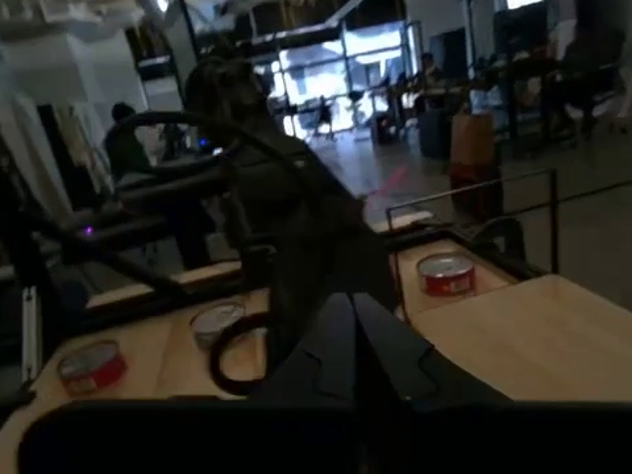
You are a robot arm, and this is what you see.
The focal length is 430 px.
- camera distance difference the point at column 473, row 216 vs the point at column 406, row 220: 245 cm
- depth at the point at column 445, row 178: 382 cm
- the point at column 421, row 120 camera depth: 448 cm
